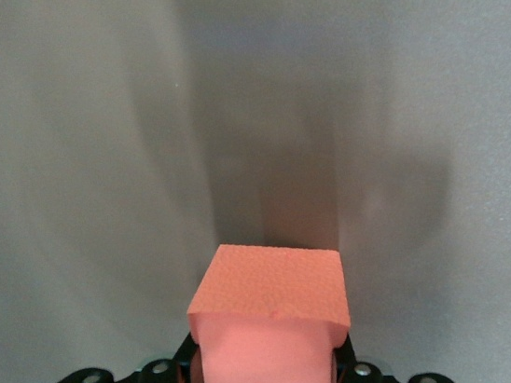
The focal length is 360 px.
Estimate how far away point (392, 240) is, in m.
0.164
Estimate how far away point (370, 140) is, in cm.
15.1
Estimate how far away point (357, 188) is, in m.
0.160
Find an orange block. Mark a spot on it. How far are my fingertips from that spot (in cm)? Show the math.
Where the fingertips would meet: at (271, 349), depth ≈ 16.4 cm
Orange block: at (269, 310), depth ≈ 12.7 cm
Forward = object depth - fingertip depth = 12.7 - 16.4 = -3.7 cm
Right of the fingertips ≈ 0.2 cm
Down from the fingertips ≈ -2.8 cm
Total distance = √(forward² + right² + down²) = √((-3.7)² + 0.2² + (-2.8)²) = 4.6 cm
